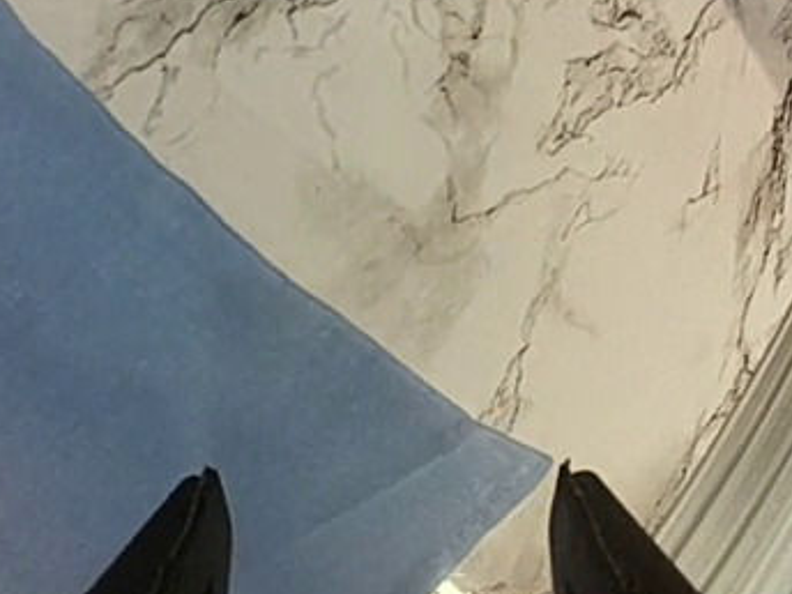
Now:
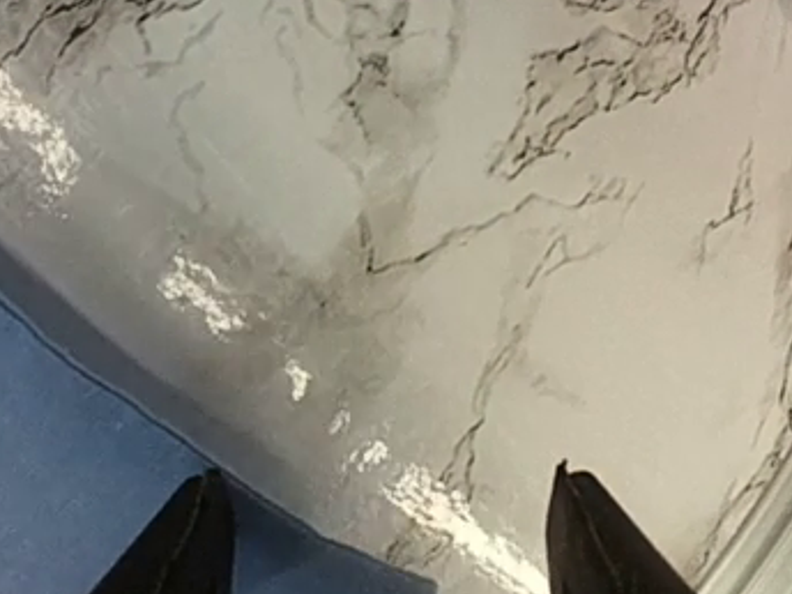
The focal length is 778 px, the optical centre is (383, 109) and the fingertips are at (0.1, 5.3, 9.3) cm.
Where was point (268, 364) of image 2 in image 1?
[378, 293]
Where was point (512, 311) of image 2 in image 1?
[551, 258]
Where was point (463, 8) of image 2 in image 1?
[522, 20]
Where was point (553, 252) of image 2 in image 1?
[580, 213]
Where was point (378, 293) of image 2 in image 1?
[459, 238]
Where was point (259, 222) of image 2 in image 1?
[375, 178]
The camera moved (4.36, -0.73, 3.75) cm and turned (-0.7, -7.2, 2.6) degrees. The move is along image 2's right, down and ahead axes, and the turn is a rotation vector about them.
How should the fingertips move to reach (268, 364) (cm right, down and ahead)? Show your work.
In image 1: (378, 293)
Lens distortion: small
Without the rotation = (378, 293) rotated by (0.7, 7.2, -2.6) degrees = (484, 282)
Parallax in x = 484 - 268 = 216 px
Pixels from centre = 484 - 383 = 101 px
Depth = (focal length × move right - pixels from centre × move ahead) / parallax = (778 × 4.36 - 101 × 3.75) / 216 = (3392.08 - 378.75) / 216 = 3013.33 / 216 = 14.0 cm
Right of the camera ≈ -2.1 cm
Down from the camera ≈ 4.8 cm
From the fingertips = (right, down, depth) - fingertips = (-2.1, 4.8, 14.0) - (0.1, 5.3, 9.3) = (-2.2, -0.5, 4.7) cm
Between the fingers? no
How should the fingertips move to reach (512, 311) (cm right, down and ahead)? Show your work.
In image 1: (551, 258)
Lens distortion: small
Without the rotation = (551, 258) rotated by (0.7, 7.2, -2.6) degrees = (663, 243)
Parallax in x = 663 - 512 = 151 px
Pixels from centre = 663 - 383 = 280 px
Depth = (focal length × move right - pixels from centre × move ahead) / parallax = (778 × 4.36 - 280 × 3.75) / 151 = (3392.08 - 1050) / 151 = 2342.08 / 151 = 15.5 cm
Right of the camera ≈ 2.7 cm
Down from the camera ≈ 4.2 cm
From the fingertips = (right, down, depth) - fingertips = (2.7, 4.2, 15.5) - (0.1, 5.3, 9.3) = (2.6, -1.1, 6.2) cm
Between the fingers? no
